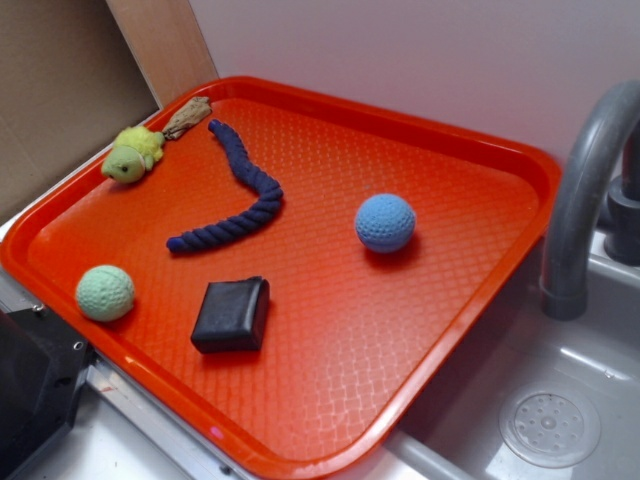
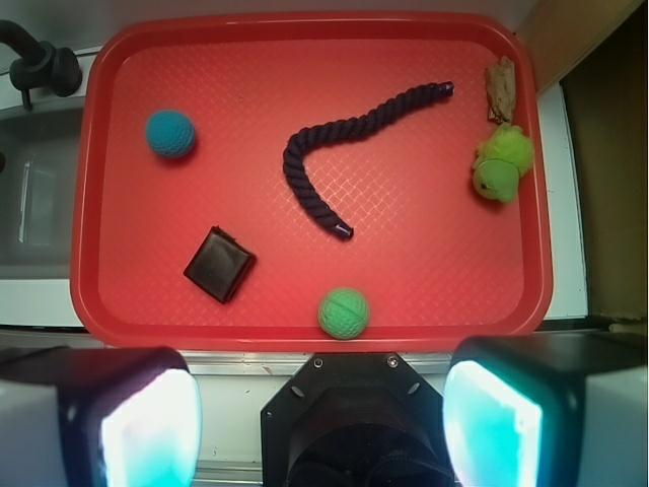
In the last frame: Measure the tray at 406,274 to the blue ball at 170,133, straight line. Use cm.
My estimate is 22.8 cm.
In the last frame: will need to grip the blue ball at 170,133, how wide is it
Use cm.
Best guess: 3.9 cm.
